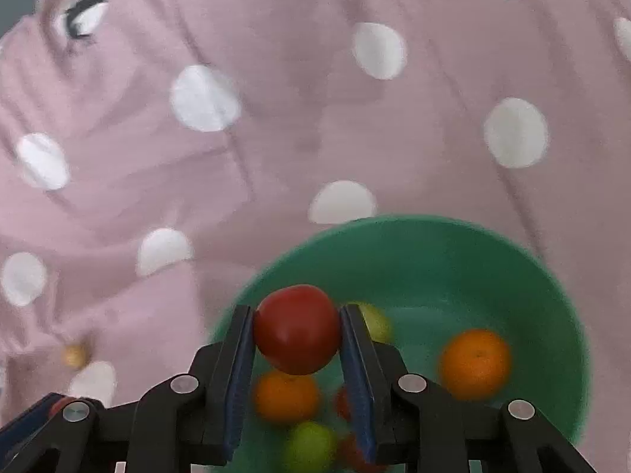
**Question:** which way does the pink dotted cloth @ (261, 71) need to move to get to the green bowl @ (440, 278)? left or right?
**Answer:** right

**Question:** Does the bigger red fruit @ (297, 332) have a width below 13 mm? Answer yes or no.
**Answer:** No

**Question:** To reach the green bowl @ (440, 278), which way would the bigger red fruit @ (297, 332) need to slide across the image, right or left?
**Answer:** right

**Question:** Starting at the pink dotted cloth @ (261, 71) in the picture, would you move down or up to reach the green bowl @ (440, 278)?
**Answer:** down

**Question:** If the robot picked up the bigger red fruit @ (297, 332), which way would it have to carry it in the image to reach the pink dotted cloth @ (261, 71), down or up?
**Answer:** up

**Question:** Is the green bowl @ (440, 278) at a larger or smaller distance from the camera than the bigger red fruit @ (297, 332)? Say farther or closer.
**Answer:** farther

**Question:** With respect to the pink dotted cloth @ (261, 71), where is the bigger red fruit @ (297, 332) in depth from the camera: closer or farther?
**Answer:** closer

